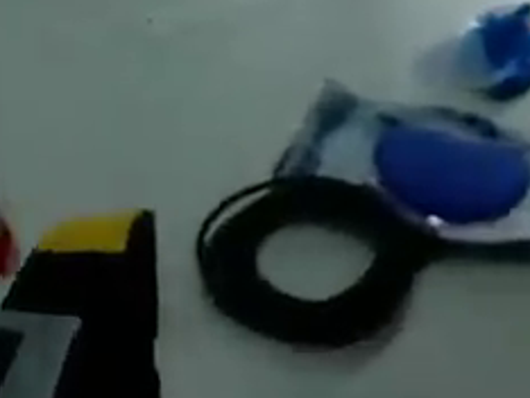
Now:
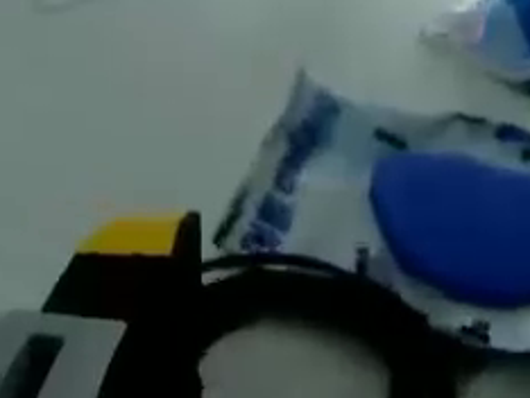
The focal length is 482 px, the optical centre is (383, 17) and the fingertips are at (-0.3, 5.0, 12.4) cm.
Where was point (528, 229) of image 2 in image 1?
[483, 177]
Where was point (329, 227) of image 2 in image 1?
[346, 170]
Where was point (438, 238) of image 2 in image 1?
[420, 179]
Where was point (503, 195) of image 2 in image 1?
[469, 156]
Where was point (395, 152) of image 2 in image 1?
[392, 128]
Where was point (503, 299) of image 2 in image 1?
[462, 218]
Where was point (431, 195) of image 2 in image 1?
[417, 153]
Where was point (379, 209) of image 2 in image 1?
[380, 162]
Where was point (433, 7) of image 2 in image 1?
[436, 34]
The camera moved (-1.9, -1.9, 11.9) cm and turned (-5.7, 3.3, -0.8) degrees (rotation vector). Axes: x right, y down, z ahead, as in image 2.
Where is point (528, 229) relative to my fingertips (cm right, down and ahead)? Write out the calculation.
Match in image 1: (483, 177)
Lens distortion: too large to triangulate
Estimated depth ≈ 18.7 cm
Right of the camera ≈ 6.3 cm
Down from the camera ≈ 9.2 cm
Offset = (right, down, depth) - fingertips = (6.3, 9.2, 18.7) - (-0.3, 5.0, 12.4) = (6.6, 4.2, 6.3) cm
Between the fingers? no
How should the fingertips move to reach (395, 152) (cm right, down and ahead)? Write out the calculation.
Match in image 1: (392, 128)
Lens distortion: small
With the camera's turn undone = (392, 128) rotated by (5.7, -3.3, 0.8) degrees = (363, 78)
Disparity in y = 78 - 152 = -74 px
Pixels from centre = 78 - 17 = 61 px
Depth = (focal length · move down - pixels from centre · move ahead) / disparity = (482 · (-1.9) - 61 · 11.9) / (-74) = (-915.8 - 725.9) / (-74) = -1641.7 / (-74) = 22.2 cm
Right of the camera ≈ 0.6 cm
Down from the camera ≈ 6.4 cm
Offset = (right, down, depth) - fingertips = (0.6, 6.4, 22.2) - (-0.3, 5.0, 12.4) = (0.9, 1.4, 9.8) cm
Between the fingers? no
